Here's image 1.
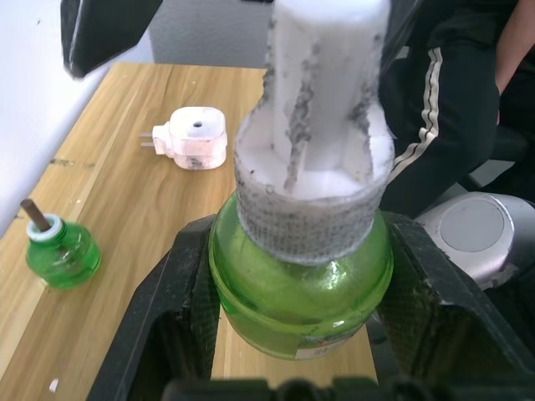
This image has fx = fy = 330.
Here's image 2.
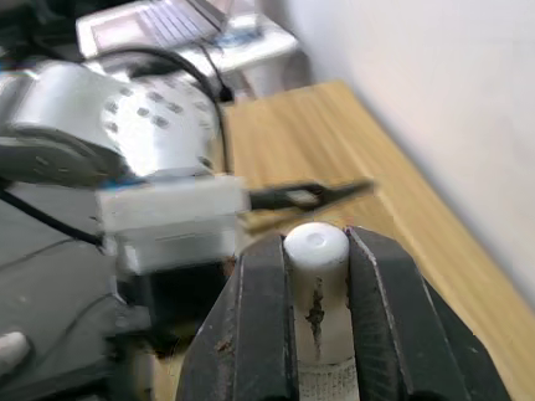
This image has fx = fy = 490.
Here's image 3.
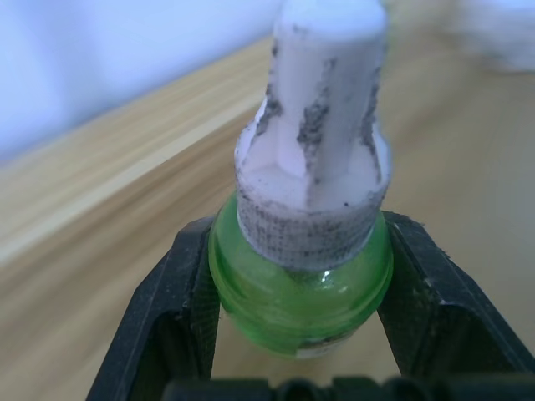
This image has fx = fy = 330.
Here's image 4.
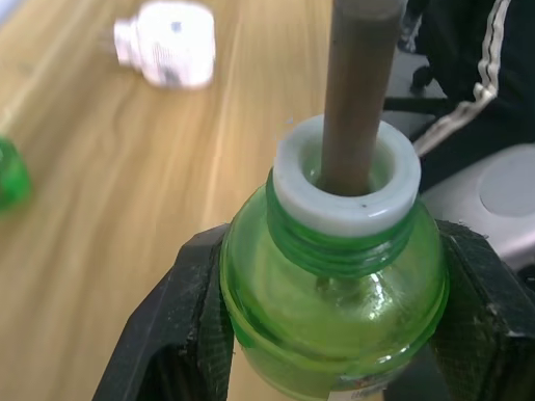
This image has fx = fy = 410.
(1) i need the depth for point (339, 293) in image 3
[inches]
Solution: 2.5 inches.
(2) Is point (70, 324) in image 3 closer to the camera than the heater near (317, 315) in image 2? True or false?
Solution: False.
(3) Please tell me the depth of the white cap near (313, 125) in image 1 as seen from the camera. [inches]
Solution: 2.0 inches.
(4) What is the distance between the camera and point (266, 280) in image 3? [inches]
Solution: 2.5 inches.
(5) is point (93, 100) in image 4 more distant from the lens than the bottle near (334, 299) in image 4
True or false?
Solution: True.
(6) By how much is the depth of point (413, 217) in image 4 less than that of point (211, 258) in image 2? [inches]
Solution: 5.5 inches.
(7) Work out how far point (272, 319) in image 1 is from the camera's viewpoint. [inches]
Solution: 2.5 inches.
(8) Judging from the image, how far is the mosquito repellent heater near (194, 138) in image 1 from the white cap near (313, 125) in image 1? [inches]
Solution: 11.0 inches.
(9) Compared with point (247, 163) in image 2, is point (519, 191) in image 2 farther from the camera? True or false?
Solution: False.
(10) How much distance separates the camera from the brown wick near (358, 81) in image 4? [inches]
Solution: 2.1 inches.
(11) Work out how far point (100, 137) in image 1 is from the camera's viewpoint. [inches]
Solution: 14.1 inches.
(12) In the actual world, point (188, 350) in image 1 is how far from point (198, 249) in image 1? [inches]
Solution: 0.8 inches.
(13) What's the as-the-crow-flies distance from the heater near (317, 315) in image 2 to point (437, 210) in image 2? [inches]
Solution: 15.5 inches.
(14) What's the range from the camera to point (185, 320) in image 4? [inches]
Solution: 2.5 inches.
